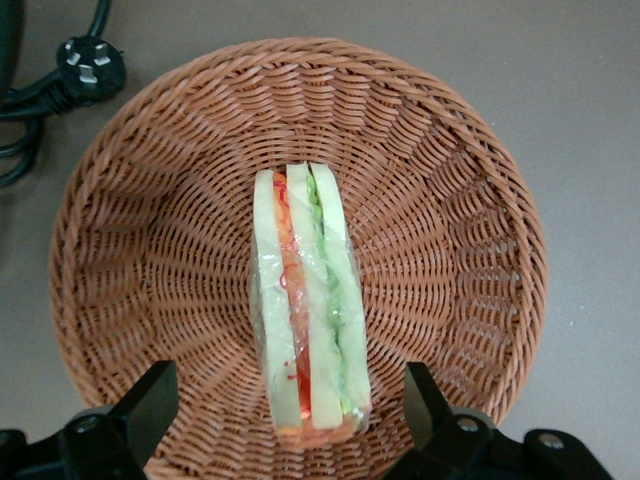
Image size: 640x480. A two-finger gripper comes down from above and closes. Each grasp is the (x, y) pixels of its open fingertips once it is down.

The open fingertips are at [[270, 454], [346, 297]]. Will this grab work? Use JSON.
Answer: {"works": false, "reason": "slips"}

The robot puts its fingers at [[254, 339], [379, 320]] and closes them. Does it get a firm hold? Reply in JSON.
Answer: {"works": true}

